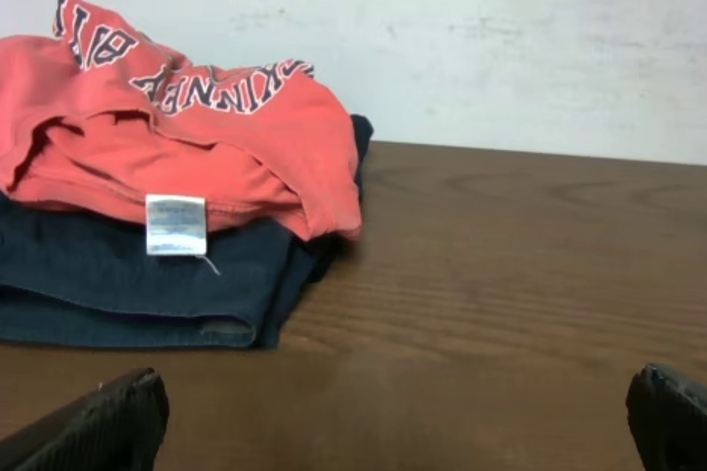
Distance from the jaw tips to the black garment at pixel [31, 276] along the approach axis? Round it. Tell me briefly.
The axial distance from the jaws to the black garment at pixel [31, 276] is 15 cm.

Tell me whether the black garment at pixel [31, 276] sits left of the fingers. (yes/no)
yes

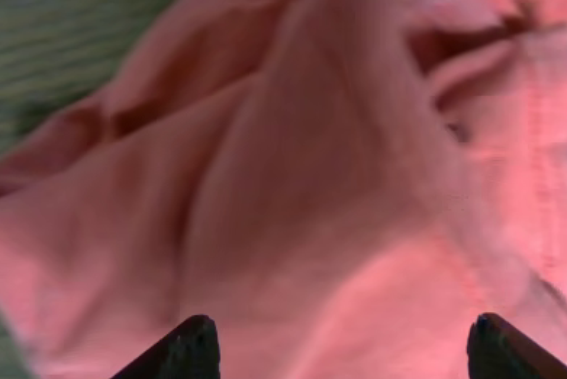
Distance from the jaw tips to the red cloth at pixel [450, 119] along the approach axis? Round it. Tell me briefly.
The axial distance from the jaws to the red cloth at pixel [450, 119] is 6 cm.

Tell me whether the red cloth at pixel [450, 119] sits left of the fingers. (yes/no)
no

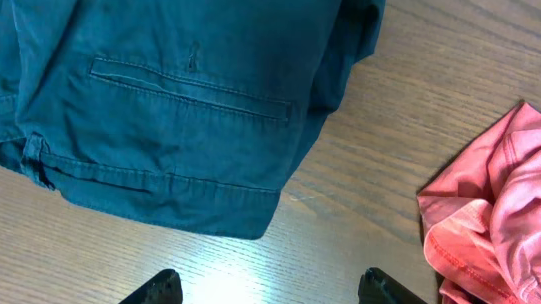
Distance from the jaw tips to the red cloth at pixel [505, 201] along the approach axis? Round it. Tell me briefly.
The axial distance from the jaws to the red cloth at pixel [505, 201] is 15 cm.

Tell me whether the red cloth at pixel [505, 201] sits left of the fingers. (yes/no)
no

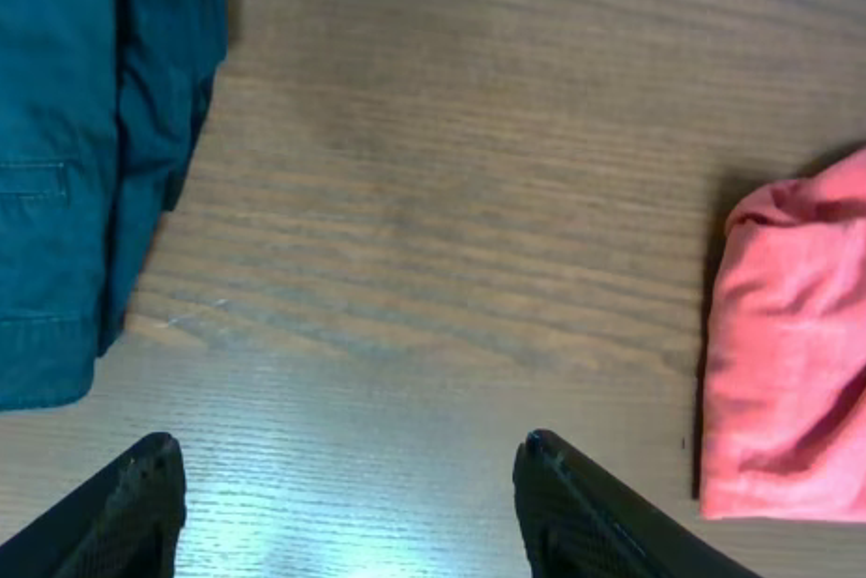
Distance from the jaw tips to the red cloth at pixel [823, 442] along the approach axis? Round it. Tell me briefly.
The axial distance from the jaws to the red cloth at pixel [823, 442] is 16 cm.

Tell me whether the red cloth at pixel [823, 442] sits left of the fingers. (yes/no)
no

